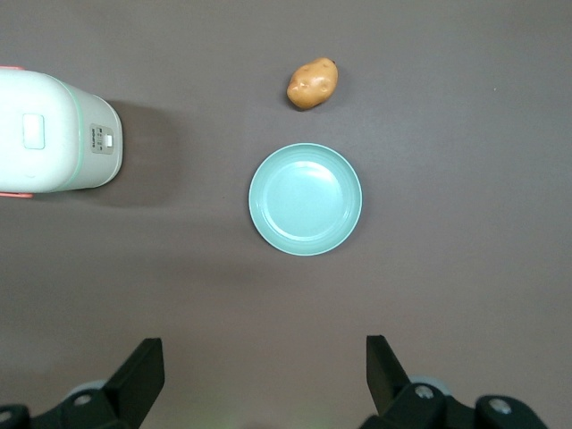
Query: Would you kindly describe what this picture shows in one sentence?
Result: A potato, a light turquoise plate and a white appliance that looks like a rice cooker sit on a plain grey surface, with two black robot gripper parts at the bottom edge.
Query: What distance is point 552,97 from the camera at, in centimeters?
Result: 60.3
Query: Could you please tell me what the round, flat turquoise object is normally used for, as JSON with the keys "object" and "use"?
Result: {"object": "plate", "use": "holding or serving food"}
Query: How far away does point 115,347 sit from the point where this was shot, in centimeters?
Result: 66.6
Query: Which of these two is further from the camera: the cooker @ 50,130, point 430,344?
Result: point 430,344
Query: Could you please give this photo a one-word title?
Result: Tabletop
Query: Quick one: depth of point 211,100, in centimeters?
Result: 61.0
